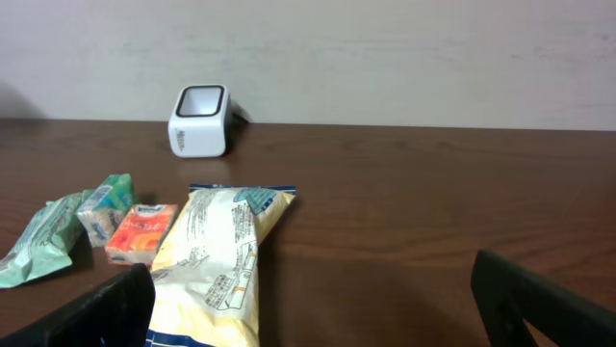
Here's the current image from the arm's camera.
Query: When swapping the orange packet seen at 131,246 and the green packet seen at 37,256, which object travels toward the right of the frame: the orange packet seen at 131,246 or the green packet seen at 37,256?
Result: The green packet.
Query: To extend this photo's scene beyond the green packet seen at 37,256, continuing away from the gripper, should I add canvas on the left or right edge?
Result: Left.
